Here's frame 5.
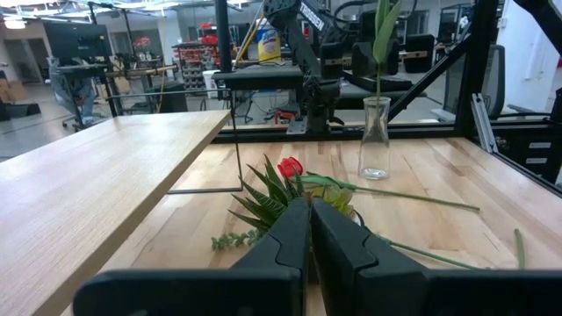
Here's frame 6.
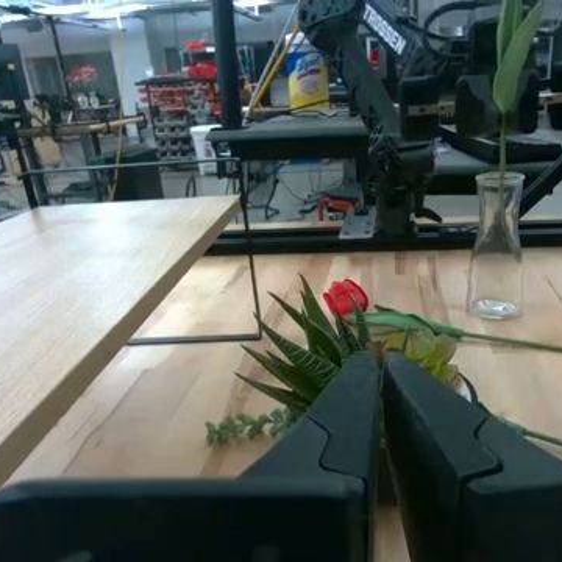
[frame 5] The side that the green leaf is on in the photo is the right.
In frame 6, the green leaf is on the right.
